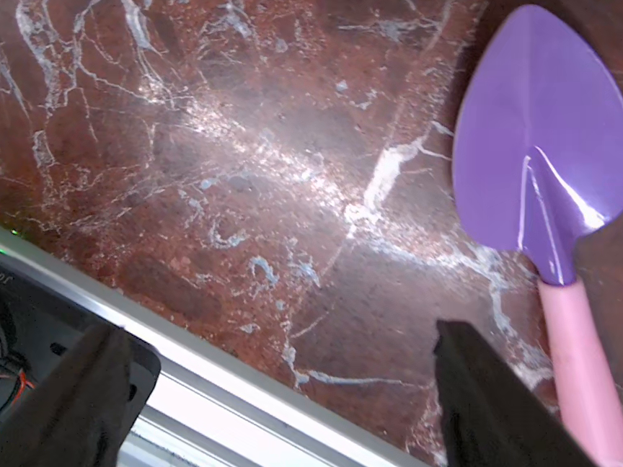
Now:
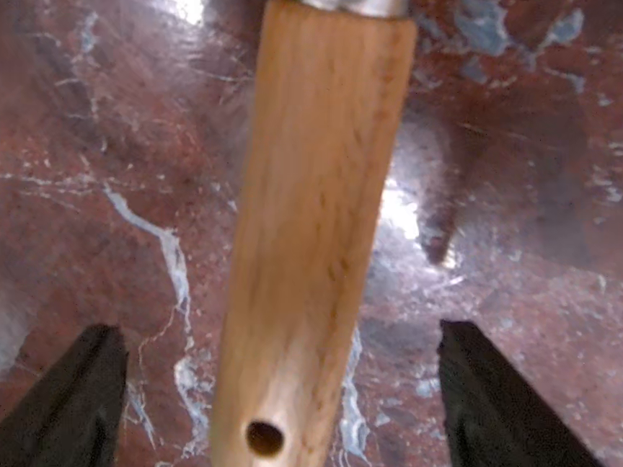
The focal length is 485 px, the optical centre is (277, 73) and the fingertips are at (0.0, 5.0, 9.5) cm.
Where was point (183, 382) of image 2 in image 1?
[25, 29]
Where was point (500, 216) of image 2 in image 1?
out of view
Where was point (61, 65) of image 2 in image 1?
out of view
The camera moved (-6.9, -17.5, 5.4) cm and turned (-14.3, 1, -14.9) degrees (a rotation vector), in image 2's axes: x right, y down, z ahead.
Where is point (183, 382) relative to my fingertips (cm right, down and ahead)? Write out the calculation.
Same point in image 1: (25, 29)
Lens distortion: small
Corrected for the turn = (25, 29) rotated by (14.3, -1, 14.9) degrees = (33, -170)
Parallax in y = -170 - 382 = -552 px
Pixels from centre = -170 - 73 = -243 px
Depth = (focal length · move down - pixels from centre · move ahead) / parallax = (485 · (-17.5) - (-243) · 5.4) / (-552) = (-8487.5 - (-1312.2)) / (-552) = -7175.3 / (-552) = 13.0 cm
Right of the camera ≈ -2.5 cm
Down from the camera ≈ 7.8 cm
Offset = (right, down, depth) - fingertips = (-2.5, 7.8, 13.0) - (0.0, 5.0, 9.5) = (-2.5, 2.8, 3.5) cm
Would the fingertips close on that exact spot? no
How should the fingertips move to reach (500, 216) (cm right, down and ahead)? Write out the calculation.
Same point in image 1: out of view, so can't triangulate
Depth by eye ≈ 9.6 cm
Right of the camera ≈ 4.4 cm
Down from the camera ≈ 2.6 cm
Offset = (right, down, depth) - fingertips = (4.4, 2.6, 9.6) - (0.0, 5.0, 9.5) = (4.4, -2.4, 0.1) cm
Would the fingertips close on that exact spot? no
